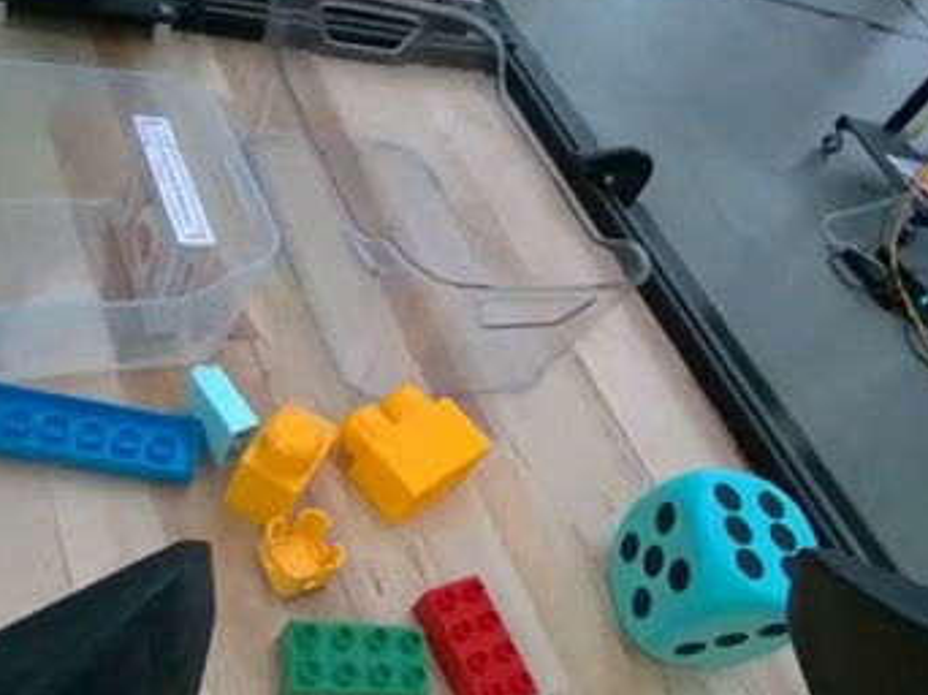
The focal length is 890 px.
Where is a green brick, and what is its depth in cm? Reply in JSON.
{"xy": [348, 661], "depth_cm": 38.2}
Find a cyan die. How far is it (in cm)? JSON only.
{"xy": [709, 536], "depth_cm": 43.7}
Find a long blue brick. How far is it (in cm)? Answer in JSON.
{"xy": [52, 427], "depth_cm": 40.4}
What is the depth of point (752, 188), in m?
3.15
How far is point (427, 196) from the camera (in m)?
0.65
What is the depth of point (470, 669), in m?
0.41
